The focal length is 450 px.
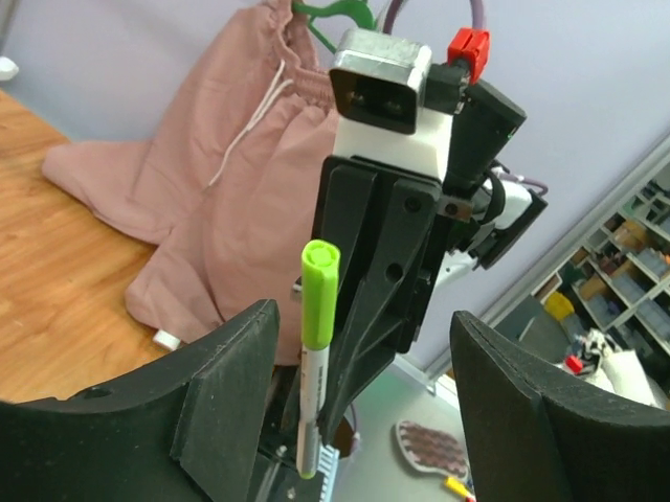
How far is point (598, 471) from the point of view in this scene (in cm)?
5.1

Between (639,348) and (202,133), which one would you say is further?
(639,348)

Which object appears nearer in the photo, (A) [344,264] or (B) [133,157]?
(A) [344,264]

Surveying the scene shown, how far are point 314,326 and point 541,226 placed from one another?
28.73 inches

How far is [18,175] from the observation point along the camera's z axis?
2.180 ft

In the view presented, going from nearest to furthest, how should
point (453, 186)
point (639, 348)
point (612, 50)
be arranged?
point (453, 186), point (612, 50), point (639, 348)

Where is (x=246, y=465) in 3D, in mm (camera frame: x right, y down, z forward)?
(-22, 53, 113)

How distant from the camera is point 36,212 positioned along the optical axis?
628 millimetres

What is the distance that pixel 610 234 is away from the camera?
5504 mm

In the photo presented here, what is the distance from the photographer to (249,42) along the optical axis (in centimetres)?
66.2

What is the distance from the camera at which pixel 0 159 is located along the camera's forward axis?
666mm

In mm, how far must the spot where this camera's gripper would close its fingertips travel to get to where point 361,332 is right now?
57

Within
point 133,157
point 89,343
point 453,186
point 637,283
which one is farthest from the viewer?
point 637,283

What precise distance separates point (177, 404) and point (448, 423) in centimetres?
86.2

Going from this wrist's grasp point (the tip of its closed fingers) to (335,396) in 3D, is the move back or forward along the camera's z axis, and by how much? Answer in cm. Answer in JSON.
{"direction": "forward", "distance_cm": 4.6}

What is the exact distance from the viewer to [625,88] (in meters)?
0.68

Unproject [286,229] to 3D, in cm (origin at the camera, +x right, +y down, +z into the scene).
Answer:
(-5.7, -2.5, 54.4)

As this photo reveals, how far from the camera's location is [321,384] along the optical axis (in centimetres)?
17.9

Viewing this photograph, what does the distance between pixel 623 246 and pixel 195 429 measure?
20.973ft

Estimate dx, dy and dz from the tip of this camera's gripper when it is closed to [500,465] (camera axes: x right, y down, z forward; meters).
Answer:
(0.023, 0.022, -0.064)

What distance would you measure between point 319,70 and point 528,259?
0.50 metres

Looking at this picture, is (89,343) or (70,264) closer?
(89,343)

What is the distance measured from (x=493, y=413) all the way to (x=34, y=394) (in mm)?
492

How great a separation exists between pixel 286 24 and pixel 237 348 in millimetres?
620

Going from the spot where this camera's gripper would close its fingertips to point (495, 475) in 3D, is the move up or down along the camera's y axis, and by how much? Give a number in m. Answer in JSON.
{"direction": "down", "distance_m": 0.025}

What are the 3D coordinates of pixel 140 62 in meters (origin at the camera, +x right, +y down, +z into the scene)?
(-0.337, -0.329, 0.809)

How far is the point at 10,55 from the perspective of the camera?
33.14 inches
